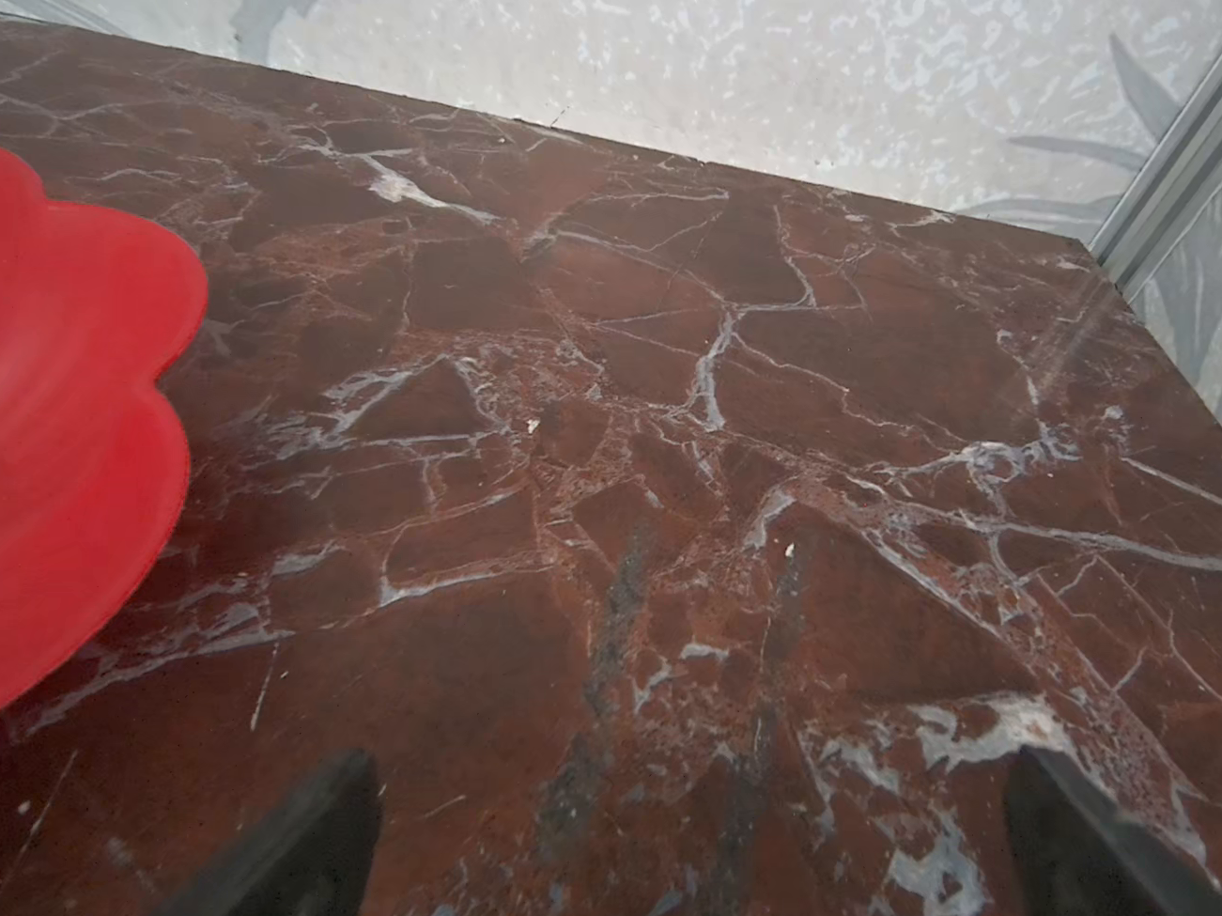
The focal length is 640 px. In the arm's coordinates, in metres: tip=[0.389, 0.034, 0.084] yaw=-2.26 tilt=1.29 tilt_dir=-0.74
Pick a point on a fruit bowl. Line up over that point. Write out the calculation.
Fruit bowl: pixel (5, 313)
Spot straight below the gripper: (618, 907)
Offset right in the picture: about -0.198 m
Offset up in the picture: about 0.125 m
Picture right, in the arm's axes = (cos(yaw), sin(yaw)) = (cos(-2.26), sin(-2.26)) = (-0.636, -0.772)
Picture up, in the arm's axes = (-sin(yaw), cos(yaw)) = (0.772, -0.636)
Move = offset right * picture right + offset up * picture up = -0.198 * (-0.636, -0.772) + 0.125 * (0.772, -0.636) = (0.222, 0.073) m
Target = tip + move = (0.389, 0.034) + (0.222, 0.073) = (0.611, 0.107) m
Length of the move = sqrt(0.222^2 + 0.073^2) = 0.234 m
Lined up to begin with (within 0.02 m)? 0.234 >= 0.02, so no
